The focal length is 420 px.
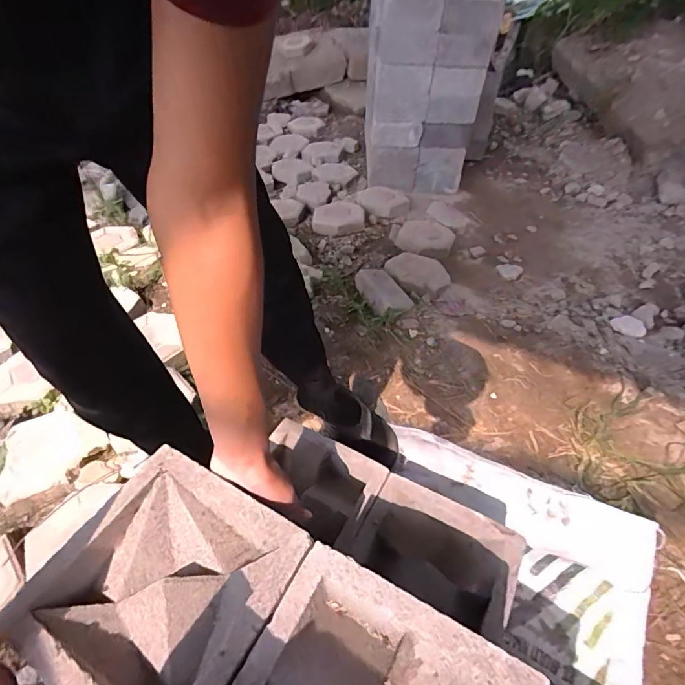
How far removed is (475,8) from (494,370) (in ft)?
4.10

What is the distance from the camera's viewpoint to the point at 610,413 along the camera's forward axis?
0.99 m

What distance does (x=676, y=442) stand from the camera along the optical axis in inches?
37.69

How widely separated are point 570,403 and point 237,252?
37.11 inches

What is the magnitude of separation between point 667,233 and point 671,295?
0.47 m

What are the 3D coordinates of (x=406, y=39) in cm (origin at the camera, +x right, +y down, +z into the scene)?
(22.6, -108.2, 150.1)

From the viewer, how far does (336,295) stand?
1.24 metres

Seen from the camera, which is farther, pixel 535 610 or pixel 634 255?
pixel 634 255

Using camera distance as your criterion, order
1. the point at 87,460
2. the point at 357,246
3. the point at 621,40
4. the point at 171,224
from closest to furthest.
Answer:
1. the point at 171,224
2. the point at 87,460
3. the point at 357,246
4. the point at 621,40

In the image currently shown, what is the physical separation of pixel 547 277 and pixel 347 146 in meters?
1.27

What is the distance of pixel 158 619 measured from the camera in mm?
363

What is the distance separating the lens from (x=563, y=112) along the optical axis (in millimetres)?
2301

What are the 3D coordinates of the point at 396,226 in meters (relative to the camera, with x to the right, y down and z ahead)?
(0.213, -0.464, 1.679)

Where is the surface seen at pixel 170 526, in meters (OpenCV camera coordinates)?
(-0.179, 0.191, 0.429)

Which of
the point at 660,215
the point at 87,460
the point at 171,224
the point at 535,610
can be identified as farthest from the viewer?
the point at 660,215

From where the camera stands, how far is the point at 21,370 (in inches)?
39.03

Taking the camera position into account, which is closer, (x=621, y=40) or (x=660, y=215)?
(x=660, y=215)

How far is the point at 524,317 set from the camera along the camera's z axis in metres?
1.33

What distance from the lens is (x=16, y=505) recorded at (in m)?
0.80

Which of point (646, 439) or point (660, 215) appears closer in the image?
point (646, 439)

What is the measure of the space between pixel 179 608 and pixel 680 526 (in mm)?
885

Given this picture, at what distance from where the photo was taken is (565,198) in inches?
73.02

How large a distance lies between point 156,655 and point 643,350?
136.8 cm
